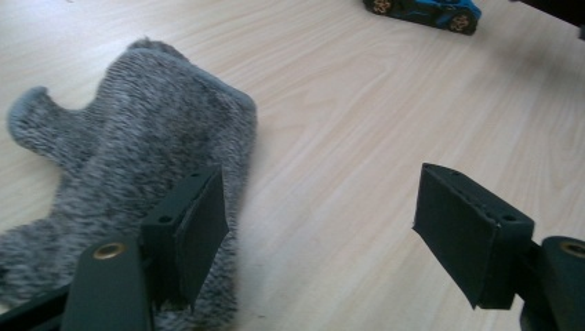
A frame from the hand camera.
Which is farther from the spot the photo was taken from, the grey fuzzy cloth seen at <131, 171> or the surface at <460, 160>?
the surface at <460, 160>
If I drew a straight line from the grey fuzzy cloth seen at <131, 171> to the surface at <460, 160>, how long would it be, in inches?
8.4 inches
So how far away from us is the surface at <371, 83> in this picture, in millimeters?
258 millimeters
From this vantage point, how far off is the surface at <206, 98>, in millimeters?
168 millimeters
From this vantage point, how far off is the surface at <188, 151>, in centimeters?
14.6 centimeters
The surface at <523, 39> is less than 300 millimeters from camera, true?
no
